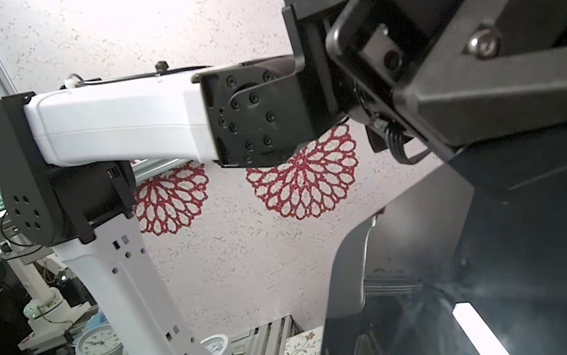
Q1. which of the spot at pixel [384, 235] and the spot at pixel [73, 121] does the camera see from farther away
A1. The spot at pixel [73, 121]

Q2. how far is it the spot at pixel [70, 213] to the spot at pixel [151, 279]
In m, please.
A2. 0.097 m

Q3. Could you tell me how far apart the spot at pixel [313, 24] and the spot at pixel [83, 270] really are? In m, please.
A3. 0.320 m

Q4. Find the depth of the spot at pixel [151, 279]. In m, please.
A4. 0.397 m

